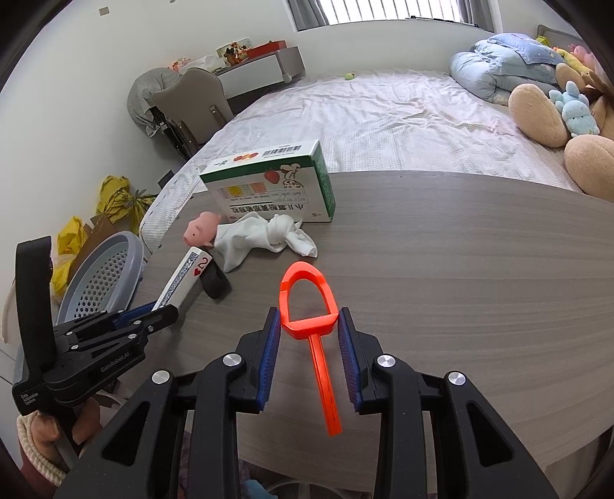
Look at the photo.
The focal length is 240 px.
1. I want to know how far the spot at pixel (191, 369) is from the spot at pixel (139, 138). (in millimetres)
1729 millimetres.
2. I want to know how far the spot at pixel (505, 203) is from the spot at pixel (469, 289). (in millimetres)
132 millimetres.
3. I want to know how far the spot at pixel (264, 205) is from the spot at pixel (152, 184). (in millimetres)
1624 millimetres.
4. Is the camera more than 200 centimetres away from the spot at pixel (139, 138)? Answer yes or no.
No.
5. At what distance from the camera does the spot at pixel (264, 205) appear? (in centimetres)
23.6 centimetres.
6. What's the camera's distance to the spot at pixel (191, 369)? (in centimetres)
17.5 centimetres.
